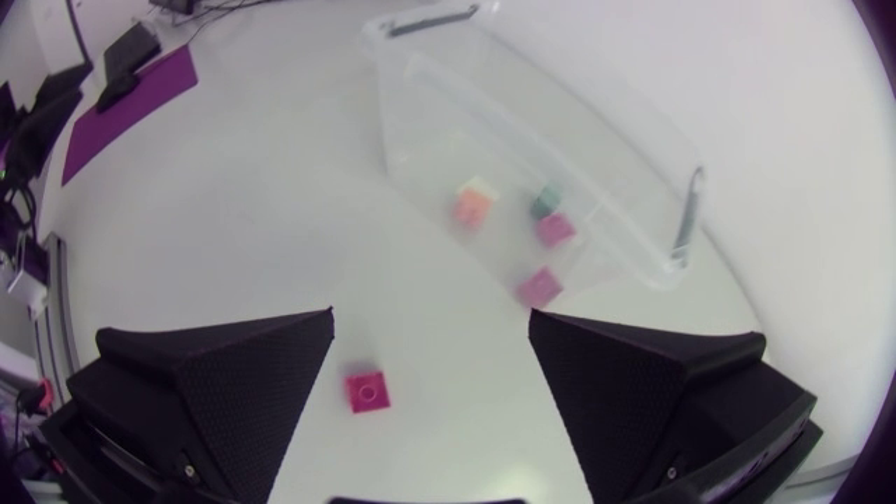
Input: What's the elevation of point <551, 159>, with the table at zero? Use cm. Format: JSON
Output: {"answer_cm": 17.6}
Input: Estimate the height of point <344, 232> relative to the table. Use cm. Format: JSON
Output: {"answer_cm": 0.0}
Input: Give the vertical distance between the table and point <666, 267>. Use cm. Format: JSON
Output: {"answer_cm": 17.5}
